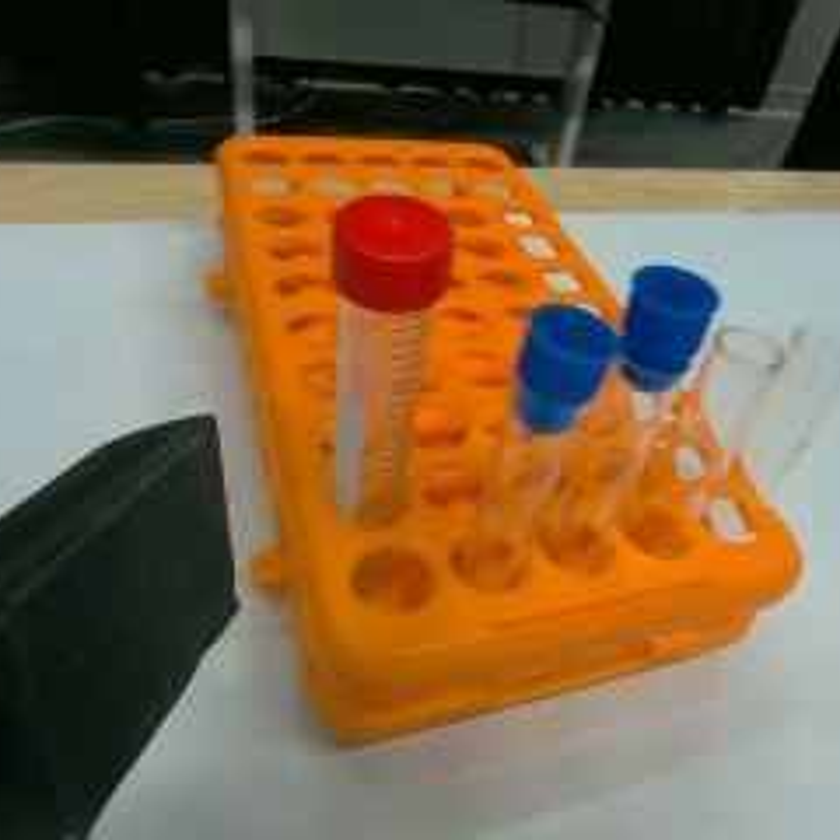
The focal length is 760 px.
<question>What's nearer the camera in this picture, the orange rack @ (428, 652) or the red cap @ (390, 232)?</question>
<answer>The red cap.</answer>
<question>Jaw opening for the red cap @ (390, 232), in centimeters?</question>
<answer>1.9 centimeters.</answer>
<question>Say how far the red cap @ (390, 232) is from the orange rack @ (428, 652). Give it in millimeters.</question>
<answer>85 millimeters.</answer>
